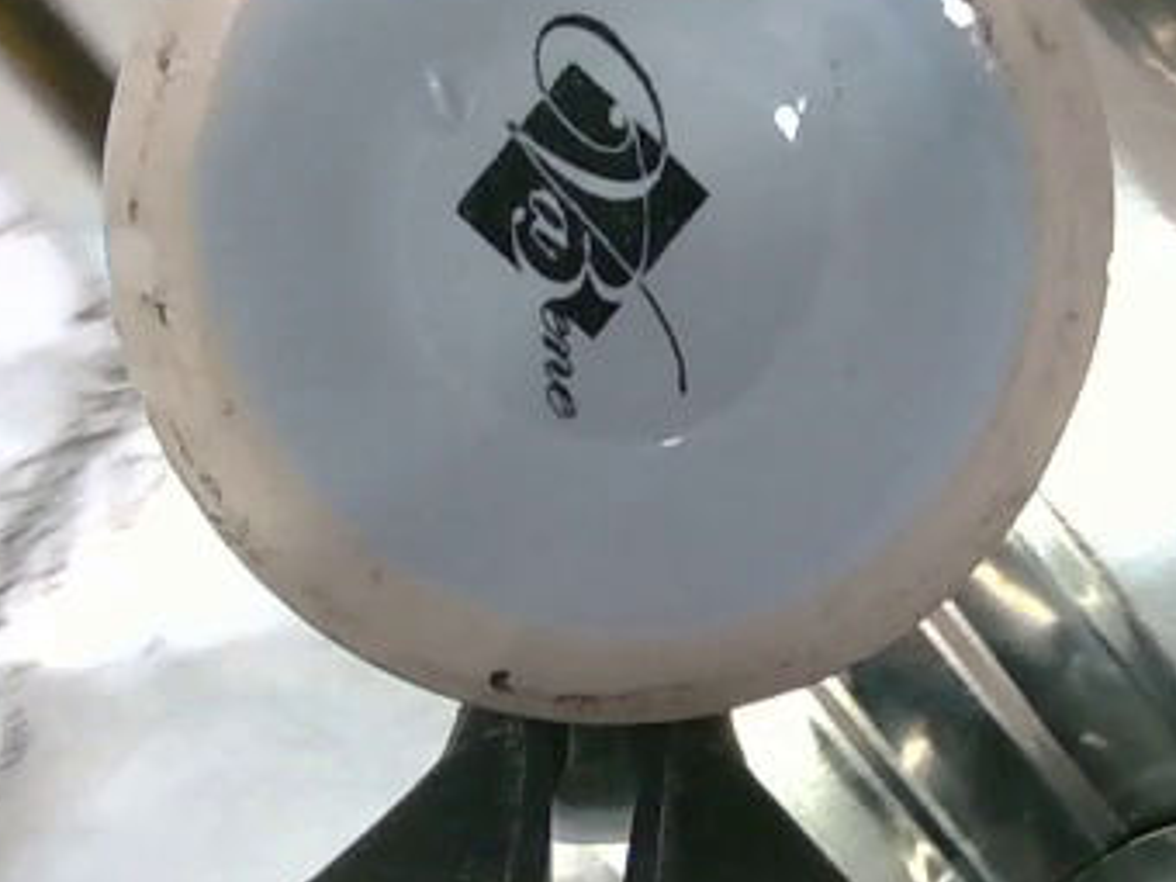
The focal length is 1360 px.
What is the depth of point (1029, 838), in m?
0.229
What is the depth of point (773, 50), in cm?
11.4
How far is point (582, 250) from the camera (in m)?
0.119
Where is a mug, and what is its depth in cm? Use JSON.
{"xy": [607, 191], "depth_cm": 11.8}
